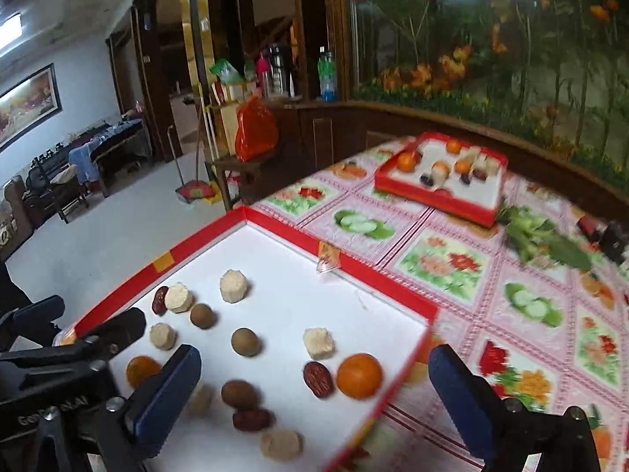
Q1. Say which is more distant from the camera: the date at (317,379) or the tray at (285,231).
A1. My answer is the tray.

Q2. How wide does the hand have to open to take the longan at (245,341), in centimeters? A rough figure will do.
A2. About 3 cm, judging by the image.

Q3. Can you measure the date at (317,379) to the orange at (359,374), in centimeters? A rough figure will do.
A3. ~3 cm

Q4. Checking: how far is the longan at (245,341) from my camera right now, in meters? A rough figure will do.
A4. I'd estimate 0.20 m.

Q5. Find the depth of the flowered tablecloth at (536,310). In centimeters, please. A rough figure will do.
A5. Approximately 22 cm.

